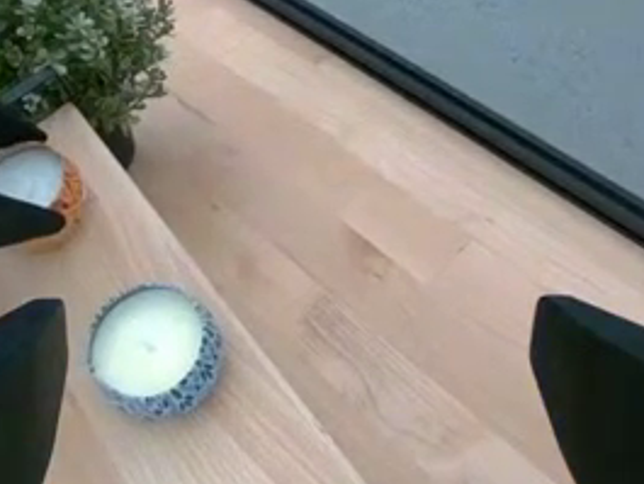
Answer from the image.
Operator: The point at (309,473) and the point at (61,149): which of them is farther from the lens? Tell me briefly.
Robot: The point at (61,149), it's more distant.
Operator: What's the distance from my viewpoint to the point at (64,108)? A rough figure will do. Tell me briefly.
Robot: About 488 millimeters from the camera.
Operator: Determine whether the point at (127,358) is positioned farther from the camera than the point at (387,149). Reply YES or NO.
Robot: NO.
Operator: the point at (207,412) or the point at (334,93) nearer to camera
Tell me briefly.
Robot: The point at (207,412) is closer.
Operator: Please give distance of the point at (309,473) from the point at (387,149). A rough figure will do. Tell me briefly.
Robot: approx 315 millimeters
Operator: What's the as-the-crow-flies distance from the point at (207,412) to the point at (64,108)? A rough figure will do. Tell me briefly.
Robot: Just about 229 millimeters.
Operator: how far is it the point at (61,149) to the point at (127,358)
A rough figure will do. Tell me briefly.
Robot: Close to 174 millimeters.
